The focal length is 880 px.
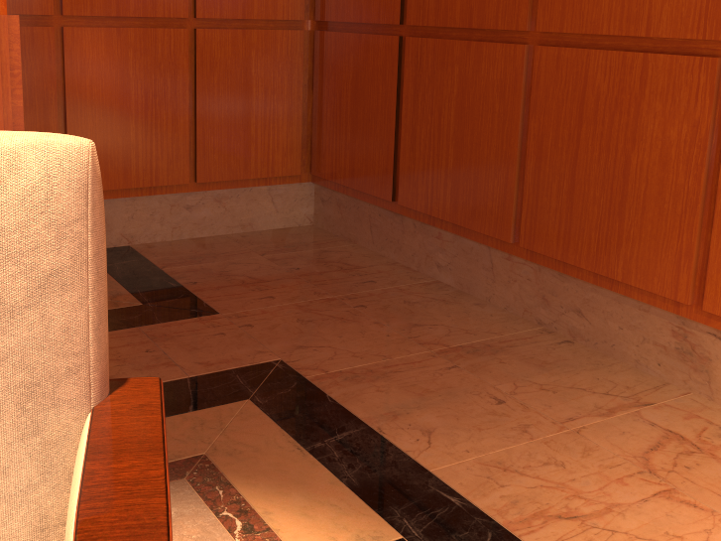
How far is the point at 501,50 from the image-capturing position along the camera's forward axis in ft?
10.8

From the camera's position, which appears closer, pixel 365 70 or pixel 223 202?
pixel 365 70

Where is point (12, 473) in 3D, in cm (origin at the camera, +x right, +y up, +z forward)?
(-49, -28, 123)

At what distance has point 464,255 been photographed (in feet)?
12.2

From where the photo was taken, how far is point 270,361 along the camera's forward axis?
2948 millimetres

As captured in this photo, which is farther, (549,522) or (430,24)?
(430,24)

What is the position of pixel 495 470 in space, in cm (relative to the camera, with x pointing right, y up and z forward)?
(35, -51, 234)

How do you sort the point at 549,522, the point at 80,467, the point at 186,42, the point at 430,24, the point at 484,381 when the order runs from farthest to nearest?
the point at 186,42 > the point at 430,24 > the point at 484,381 > the point at 549,522 > the point at 80,467

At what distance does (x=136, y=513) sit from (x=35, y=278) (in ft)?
1.28

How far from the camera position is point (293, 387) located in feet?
9.06

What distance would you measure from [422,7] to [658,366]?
1.74 meters

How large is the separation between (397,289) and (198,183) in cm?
124

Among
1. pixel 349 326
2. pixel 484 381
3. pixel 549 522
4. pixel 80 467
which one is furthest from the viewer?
pixel 349 326

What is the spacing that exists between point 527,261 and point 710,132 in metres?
0.97

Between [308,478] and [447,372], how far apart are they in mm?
819

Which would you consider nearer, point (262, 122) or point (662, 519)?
point (662, 519)

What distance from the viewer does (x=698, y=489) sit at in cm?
229

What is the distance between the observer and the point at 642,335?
9.83ft

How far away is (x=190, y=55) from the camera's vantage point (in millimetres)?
4139

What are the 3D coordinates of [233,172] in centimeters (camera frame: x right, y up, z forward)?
(-64, 50, 440)

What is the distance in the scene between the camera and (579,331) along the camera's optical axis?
3234 mm

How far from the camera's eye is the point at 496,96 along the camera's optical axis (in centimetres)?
336

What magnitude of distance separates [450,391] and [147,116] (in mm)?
2129
